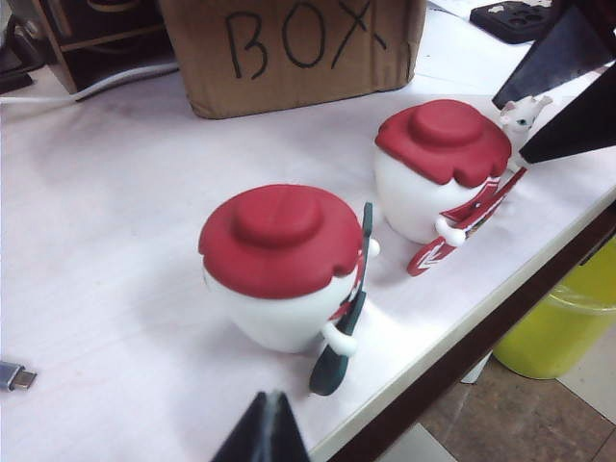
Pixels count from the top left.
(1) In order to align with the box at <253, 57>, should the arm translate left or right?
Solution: Left
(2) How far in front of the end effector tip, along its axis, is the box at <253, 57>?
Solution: Approx. 28.8 centimetres
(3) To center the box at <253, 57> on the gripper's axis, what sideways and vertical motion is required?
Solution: Left by 4.1 centimetres, up by 3.5 centimetres
